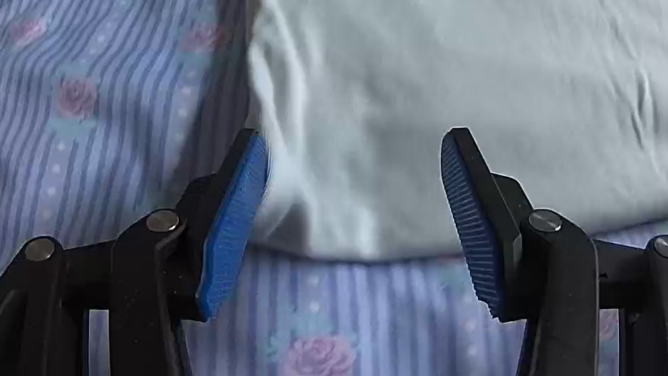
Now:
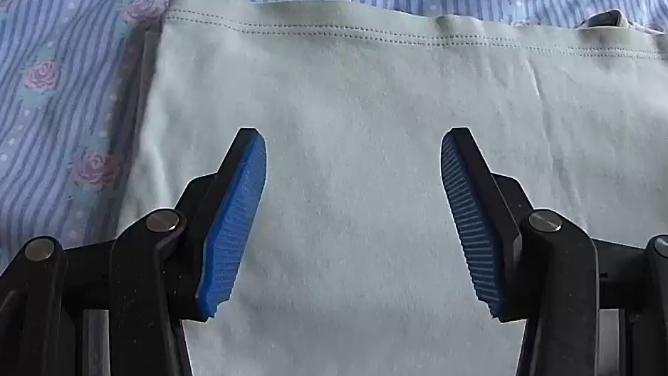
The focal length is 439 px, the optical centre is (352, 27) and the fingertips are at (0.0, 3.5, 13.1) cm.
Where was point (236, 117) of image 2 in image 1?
out of view
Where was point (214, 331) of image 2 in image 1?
[341, 161]
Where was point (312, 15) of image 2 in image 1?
out of view
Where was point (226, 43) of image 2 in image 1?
out of view
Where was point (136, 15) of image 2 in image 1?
out of view
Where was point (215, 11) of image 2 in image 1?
out of view
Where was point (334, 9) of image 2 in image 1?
out of view
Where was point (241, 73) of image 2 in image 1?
out of view
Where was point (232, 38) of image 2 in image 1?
out of view
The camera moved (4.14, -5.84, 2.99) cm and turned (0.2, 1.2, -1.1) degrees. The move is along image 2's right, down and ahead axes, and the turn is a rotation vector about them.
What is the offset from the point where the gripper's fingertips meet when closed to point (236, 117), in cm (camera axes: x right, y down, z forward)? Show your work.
Match in image 1: out of view, so can't triangulate
Estimated depth ≈ 17.4 cm
Right of the camera ≈ -4.8 cm
Down from the camera ≈ 3.7 cm
From the fingertips = (right, down, depth) - fingertips = (-4.8, 3.7, 17.4) - (0.0, 3.5, 13.1) = (-4.8, 0.2, 4.3) cm
Between the fingers? no
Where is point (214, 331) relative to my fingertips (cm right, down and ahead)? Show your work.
Match in image 1: (341, 161)
Lens distortion: too large to triangulate
Estimated depth ≈ 12.4 cm
Right of the camera ≈ -5.0 cm
Down from the camera ≈ 10.9 cm
From the fingertips = (right, down, depth) - fingertips = (-5.0, 10.9, 12.4) - (0.0, 3.5, 13.1) = (-5.0, 7.4, -0.7) cm
Between the fingers? no
